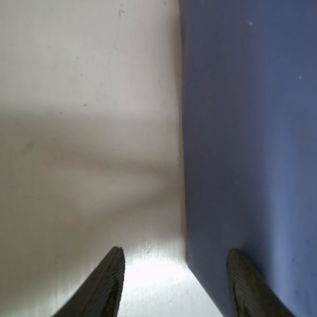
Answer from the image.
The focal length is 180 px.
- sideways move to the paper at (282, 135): 5 centimeters right
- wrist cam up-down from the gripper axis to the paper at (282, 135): 6 centimeters up
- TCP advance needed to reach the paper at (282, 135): 2 centimeters
